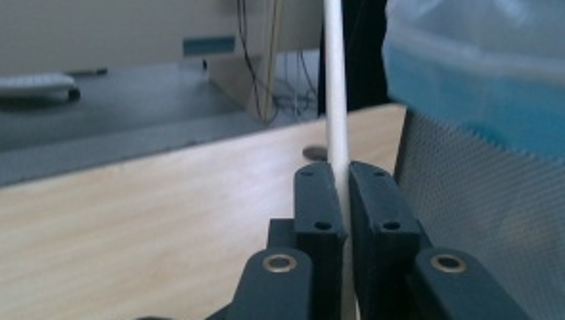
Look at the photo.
**From the camera, how far is the spot at pixel <8, 14>?**
123.6cm

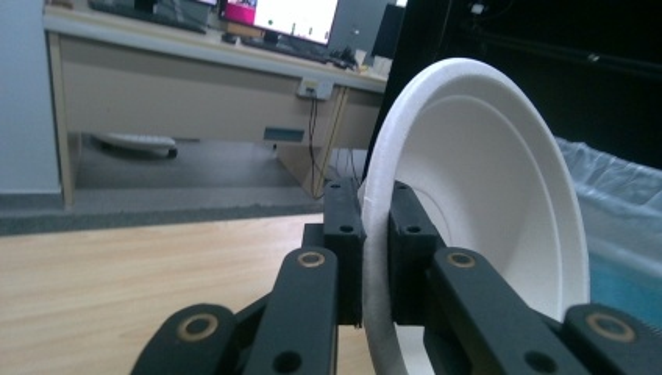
**From the camera, how far is the spot at pixel <36, 230>?**
120.8cm

